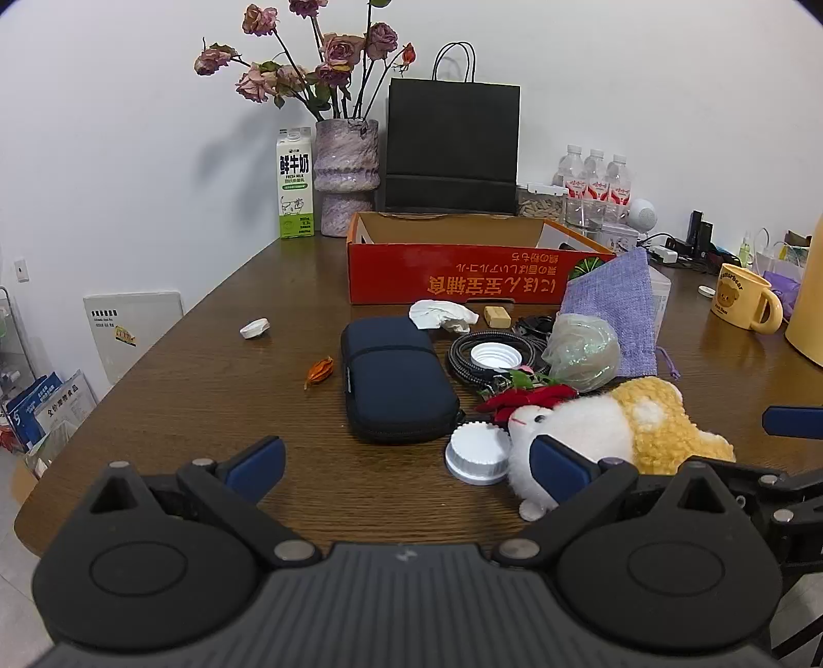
If the left half of the photo were blacked out, could you still see the purple pouch?
Options: yes | no
Answer: yes
If the hand sits mid-frame, which side of it, left or right, has less room to spare because of the small white cap @ (255, 328)?
Options: right | left
Answer: left
If you cut the photo vertically between the small white cap @ (255, 328) and the crumpled tissue, would the crumpled tissue be on the left-hand piece?
Options: no | yes
Answer: no
If an editor dragged the two together until they overlapped, respecting occlusion by depth, which of the white lid or the small white cap @ (255, 328) would stay fully visible?
Options: the small white cap | the white lid
Answer: the white lid
Should someone behind the camera, looking the same way, grab the purple pouch with their left or right hand if they want to reach across their body?
Options: left | right
Answer: left
Rebuilding this photo as paper cutout layers, should the white lid be placed in front of the crumpled tissue?
Options: yes | no
Answer: yes
